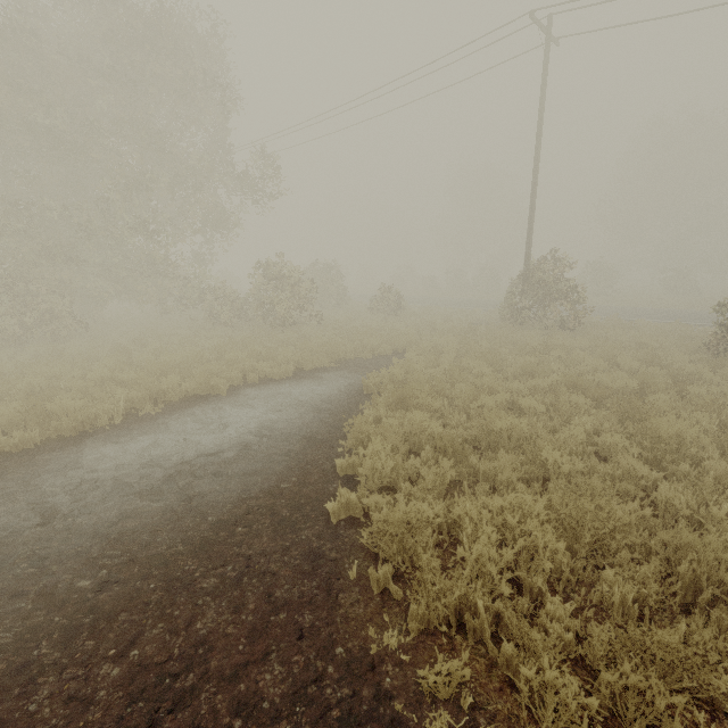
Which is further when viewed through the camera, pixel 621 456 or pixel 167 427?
pixel 167 427

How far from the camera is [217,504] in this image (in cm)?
511

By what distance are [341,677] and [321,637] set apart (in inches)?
15.1

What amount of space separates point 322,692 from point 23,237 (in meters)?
19.9

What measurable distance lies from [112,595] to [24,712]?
101 centimetres

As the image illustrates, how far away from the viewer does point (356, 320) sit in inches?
766

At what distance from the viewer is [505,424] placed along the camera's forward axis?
6.10 m

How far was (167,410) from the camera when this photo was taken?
8477 mm

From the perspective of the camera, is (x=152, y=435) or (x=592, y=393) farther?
(x=592, y=393)

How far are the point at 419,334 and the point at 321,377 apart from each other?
695 centimetres

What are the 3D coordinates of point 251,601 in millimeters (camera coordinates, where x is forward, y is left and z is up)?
(3609, 1111, -2352)

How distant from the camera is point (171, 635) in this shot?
328cm

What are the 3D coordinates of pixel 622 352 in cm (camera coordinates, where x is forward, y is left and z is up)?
(1222, -869, 40)

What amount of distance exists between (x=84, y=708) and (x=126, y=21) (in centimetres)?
1956

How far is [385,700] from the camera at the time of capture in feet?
9.10

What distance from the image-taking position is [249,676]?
2945 millimetres

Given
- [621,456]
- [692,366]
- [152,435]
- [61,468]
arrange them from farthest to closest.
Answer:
[692,366], [152,435], [61,468], [621,456]

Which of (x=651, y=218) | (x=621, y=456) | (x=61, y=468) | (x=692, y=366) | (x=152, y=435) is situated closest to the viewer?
(x=621, y=456)

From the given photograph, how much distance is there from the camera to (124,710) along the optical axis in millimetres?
2729

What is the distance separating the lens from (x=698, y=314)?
66.4ft

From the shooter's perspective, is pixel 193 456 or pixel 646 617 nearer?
pixel 646 617

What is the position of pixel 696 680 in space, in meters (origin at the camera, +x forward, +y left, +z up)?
(2.76, -2.52, -2.40)
